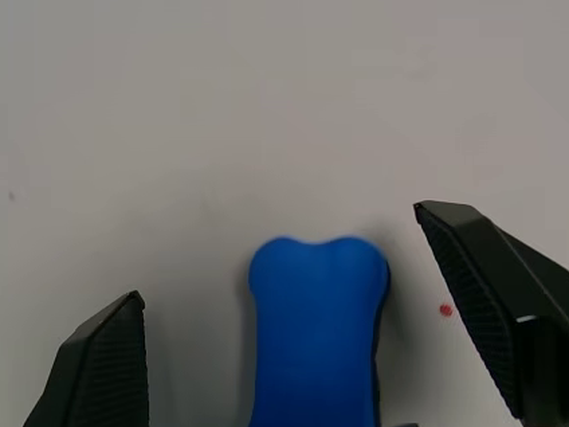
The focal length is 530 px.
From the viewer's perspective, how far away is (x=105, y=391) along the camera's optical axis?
99 mm

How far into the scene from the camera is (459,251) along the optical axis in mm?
102

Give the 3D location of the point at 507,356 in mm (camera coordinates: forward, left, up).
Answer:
(88, -37, -24)

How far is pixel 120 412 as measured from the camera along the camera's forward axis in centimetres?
10.1

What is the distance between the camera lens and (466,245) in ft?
0.330

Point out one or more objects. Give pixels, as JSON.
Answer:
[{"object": "eraser", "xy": [317, 343]}]

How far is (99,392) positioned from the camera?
9.6cm

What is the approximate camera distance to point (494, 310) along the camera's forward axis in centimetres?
8.9

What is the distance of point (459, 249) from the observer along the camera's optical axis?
0.336 ft

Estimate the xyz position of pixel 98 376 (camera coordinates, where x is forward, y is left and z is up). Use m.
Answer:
(0.098, 0.035, -0.031)

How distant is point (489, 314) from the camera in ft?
0.301
